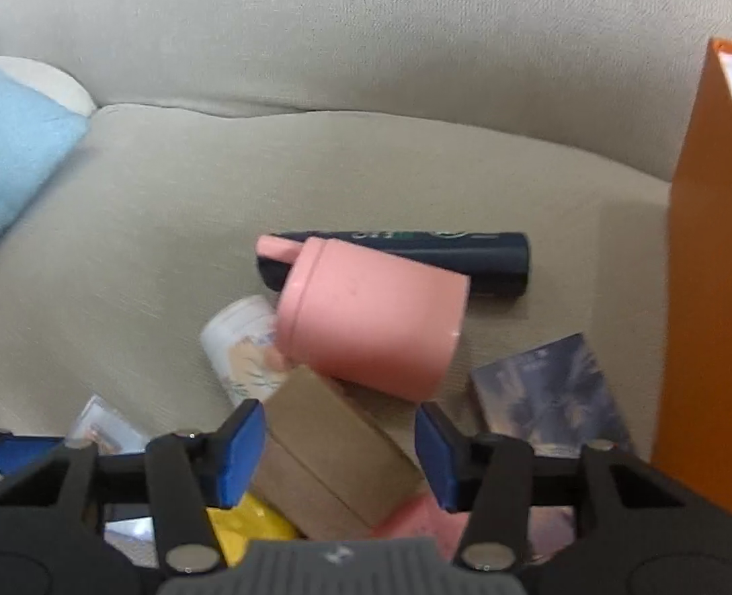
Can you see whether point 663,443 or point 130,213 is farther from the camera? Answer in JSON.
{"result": "point 130,213"}
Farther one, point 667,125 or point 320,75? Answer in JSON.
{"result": "point 320,75"}
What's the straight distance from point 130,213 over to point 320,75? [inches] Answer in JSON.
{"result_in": 7.8}
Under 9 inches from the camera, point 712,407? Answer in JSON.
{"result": true}
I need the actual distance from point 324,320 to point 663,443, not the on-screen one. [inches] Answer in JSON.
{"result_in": 6.1}
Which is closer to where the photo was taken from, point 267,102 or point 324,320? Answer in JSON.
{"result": "point 324,320"}
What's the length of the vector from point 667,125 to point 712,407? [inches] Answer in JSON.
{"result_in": 10.6}
